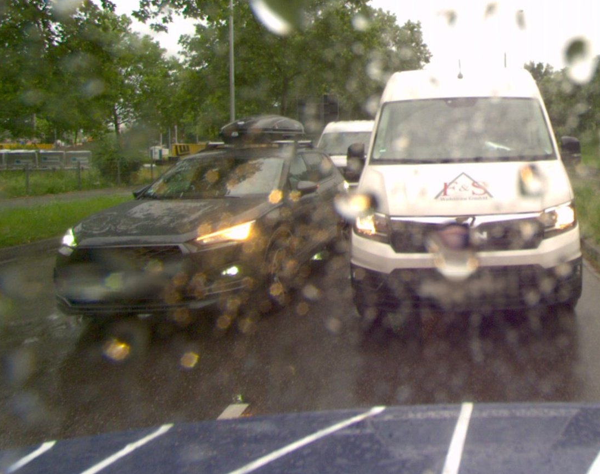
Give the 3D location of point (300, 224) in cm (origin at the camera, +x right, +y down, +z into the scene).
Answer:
(6, -15, 607)

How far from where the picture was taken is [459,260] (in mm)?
3617

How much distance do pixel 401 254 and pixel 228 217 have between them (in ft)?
7.01

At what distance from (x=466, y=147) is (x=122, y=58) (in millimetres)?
11391

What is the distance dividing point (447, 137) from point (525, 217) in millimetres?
2302

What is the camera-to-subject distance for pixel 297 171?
21.9 ft

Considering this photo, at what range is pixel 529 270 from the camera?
11.2 feet

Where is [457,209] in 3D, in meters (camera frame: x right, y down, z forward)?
(1.23, -0.19, 3.88)

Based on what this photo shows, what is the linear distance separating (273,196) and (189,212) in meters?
0.80

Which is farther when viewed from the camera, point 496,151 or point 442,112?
point 496,151

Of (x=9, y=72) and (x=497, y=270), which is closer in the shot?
(x=497, y=270)

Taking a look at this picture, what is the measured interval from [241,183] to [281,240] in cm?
278

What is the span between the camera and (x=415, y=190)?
4215mm

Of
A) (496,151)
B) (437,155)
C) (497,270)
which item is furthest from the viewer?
(437,155)

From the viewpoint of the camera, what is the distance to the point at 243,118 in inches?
1958

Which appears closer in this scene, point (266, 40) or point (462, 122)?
point (462, 122)

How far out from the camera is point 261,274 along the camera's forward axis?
200 inches

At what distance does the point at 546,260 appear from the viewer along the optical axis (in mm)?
3571

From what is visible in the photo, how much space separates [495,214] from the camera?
3693mm

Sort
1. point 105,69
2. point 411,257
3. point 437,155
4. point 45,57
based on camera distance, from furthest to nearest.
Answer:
point 105,69, point 45,57, point 437,155, point 411,257

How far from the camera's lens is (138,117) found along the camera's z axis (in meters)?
51.0

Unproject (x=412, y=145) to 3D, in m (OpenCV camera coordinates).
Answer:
(1.31, -1.05, 5.83)

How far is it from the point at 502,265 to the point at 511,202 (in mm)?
554
